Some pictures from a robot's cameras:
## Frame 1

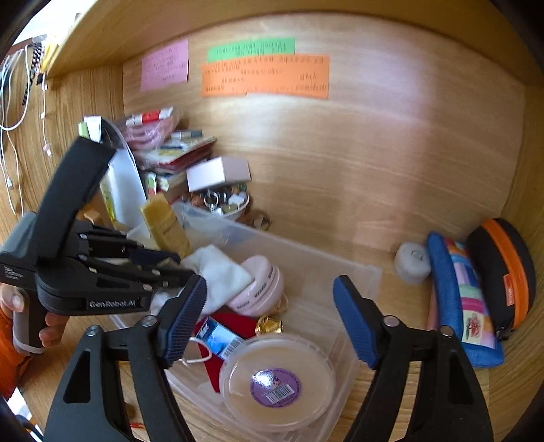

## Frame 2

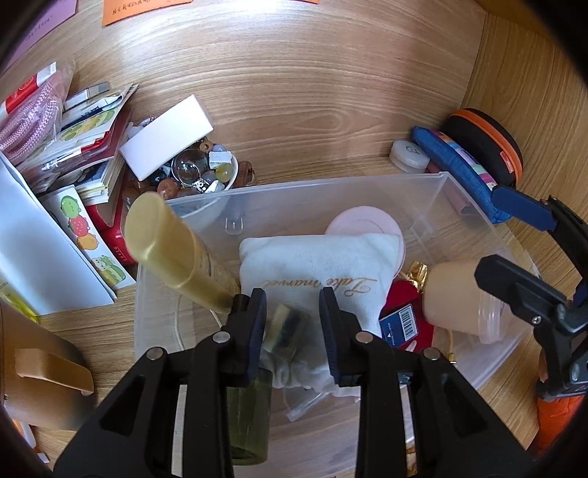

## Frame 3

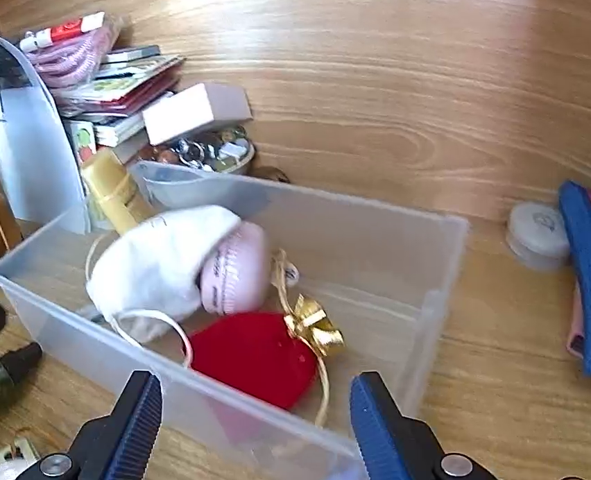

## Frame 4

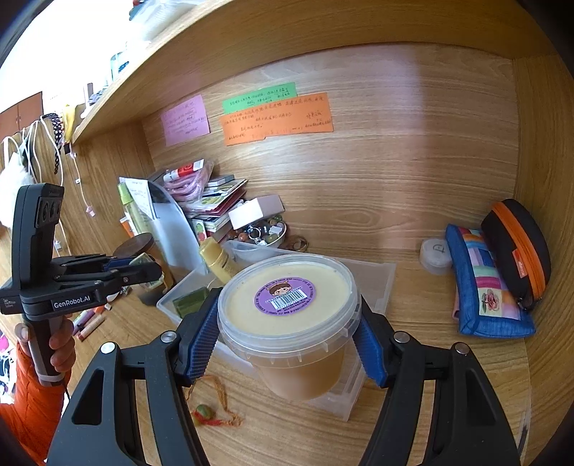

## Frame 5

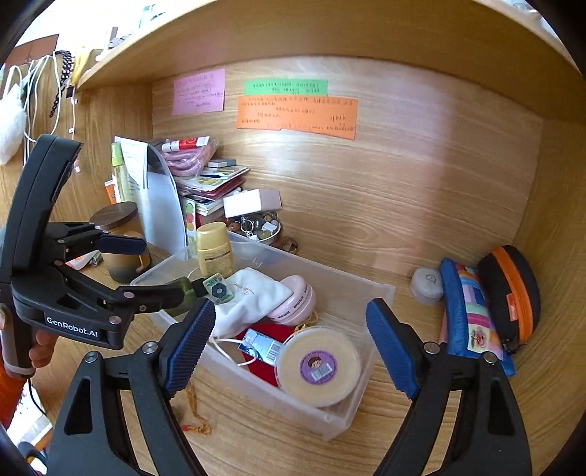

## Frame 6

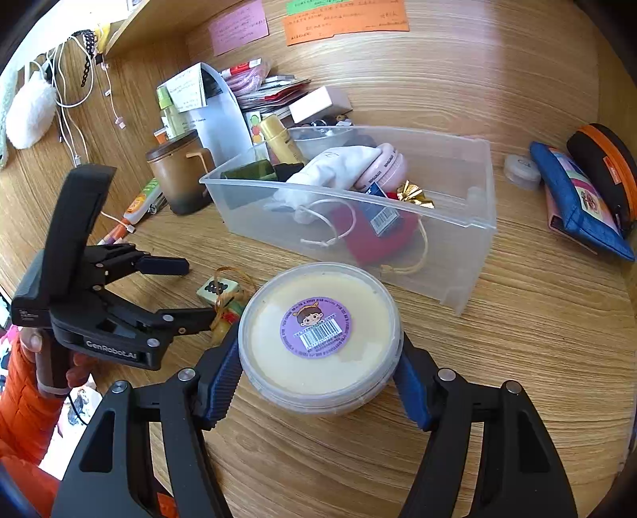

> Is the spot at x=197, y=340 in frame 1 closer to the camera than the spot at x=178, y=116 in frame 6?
Yes.
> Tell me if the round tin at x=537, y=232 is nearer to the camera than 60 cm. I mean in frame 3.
Yes.
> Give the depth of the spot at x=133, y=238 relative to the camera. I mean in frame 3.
23.4 cm.
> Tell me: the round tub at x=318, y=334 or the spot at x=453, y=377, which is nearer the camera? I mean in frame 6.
The spot at x=453, y=377.
